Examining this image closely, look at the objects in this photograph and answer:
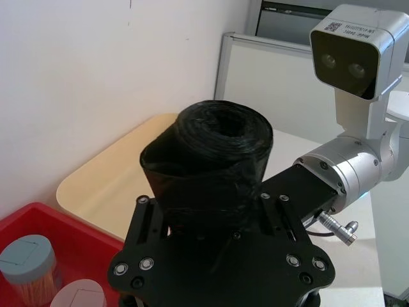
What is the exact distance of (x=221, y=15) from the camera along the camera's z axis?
2.522ft

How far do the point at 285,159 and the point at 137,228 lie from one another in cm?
62.9

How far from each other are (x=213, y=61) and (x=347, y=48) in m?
0.75

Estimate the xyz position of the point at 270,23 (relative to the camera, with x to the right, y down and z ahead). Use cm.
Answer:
(26.3, -51.1, 98.3)

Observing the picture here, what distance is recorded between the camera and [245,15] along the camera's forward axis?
3.156 ft

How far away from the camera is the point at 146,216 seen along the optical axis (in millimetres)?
145

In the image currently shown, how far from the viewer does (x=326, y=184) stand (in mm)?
201

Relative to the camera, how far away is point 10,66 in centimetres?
28.4

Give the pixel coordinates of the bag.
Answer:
[211,147]

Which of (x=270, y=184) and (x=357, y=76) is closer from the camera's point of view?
(x=357, y=76)

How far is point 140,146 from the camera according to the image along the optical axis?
0.58 meters

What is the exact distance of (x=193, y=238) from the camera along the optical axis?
11.8 cm

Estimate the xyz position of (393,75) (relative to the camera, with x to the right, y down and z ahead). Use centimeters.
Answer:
(11.1, -4.6, 14.6)

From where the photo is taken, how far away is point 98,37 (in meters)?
0.38

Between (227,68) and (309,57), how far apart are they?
265 millimetres

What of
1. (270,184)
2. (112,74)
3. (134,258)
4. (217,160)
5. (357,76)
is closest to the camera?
(217,160)

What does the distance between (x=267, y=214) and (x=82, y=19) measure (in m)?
0.36

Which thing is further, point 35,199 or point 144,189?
point 144,189
